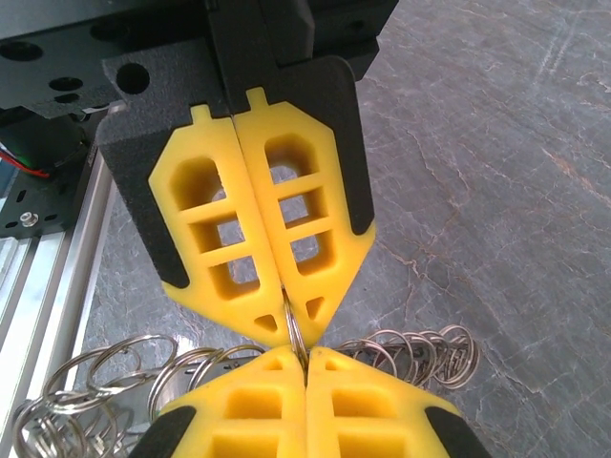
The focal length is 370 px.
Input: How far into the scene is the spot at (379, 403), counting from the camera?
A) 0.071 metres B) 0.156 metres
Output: A) 0.071 metres
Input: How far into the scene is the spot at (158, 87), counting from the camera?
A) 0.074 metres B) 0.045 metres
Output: A) 0.074 metres
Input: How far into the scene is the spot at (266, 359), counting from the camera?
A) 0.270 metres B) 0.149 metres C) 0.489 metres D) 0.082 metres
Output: D) 0.082 metres
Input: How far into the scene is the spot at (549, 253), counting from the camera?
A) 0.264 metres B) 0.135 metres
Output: A) 0.264 metres
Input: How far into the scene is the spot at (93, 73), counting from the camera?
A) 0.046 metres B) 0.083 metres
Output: B) 0.083 metres
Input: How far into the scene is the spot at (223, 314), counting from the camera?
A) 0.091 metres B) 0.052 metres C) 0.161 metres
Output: A) 0.091 metres
